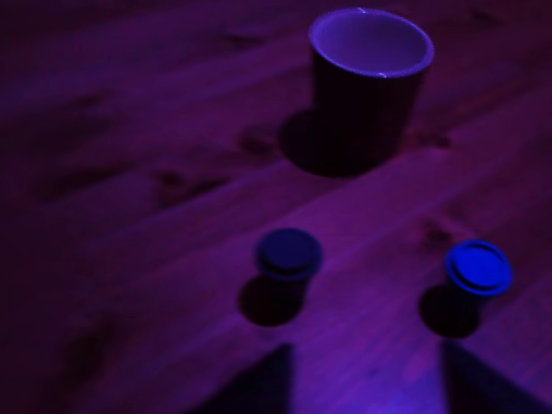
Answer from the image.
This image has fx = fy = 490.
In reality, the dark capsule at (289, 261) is 0.03 metres wide.
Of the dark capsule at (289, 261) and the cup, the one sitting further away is the cup.
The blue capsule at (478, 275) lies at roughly 0.27 metres from the camera.
